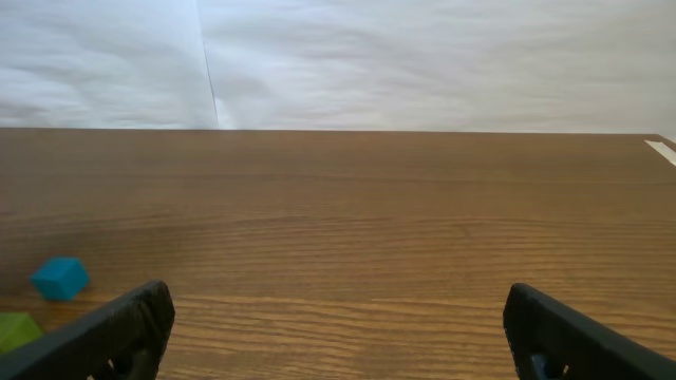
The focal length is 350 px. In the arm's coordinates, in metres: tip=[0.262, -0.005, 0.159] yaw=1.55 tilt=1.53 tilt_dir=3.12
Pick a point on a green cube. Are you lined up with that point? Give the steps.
Green cube: at (19, 328)
Where the gripper would land if lowered straight down: below the picture
Offset right in the picture: about -0.240 m
Offset up in the picture: about 0.096 m
Picture right, in the arm's axes = (cos(yaw), sin(yaw)) = (cos(1.55), sin(1.55)) = (0.021, 1.000)
Picture up, in the arm's axes = (-sin(yaw), cos(yaw)) = (-1.000, 0.021)
Move = offset right * picture right + offset up * picture up = -0.240 * (0.021, 1.000) + 0.096 * (-1.000, 0.021) = (-0.101, -0.238) m
New position = tip + move = (0.262, -0.005) + (-0.101, -0.238) = (0.161, -0.243) m
Distance to move = sqrt((-0.101)^2 + (-0.238)^2) = 0.259 m
Lined up (within 0.02 m)? 0.259 >= 0.02, so no
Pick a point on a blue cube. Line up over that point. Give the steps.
Blue cube: at (59, 279)
Where the gripper would land if lowered straight down: below the picture
Offset right in the picture: about -0.245 m
Offset up in the picture: about 0.145 m
Picture right, in the arm's axes = (cos(yaw), sin(yaw)) = (cos(1.55), sin(1.55)) = (0.021, 1.000)
Picture up, in the arm's axes = (-sin(yaw), cos(yaw)) = (-1.000, 0.021)
Move = offset right * picture right + offset up * picture up = -0.245 * (0.021, 1.000) + 0.145 * (-1.000, 0.021) = (-0.150, -0.242) m
New position = tip + move = (0.262, -0.005) + (-0.150, -0.242) = (0.112, -0.247) m
Distance to move = sqrt((-0.150)^2 + (-0.242)^2) = 0.285 m
Lined up already (within 0.02 m)? 0.285 >= 0.02, so no
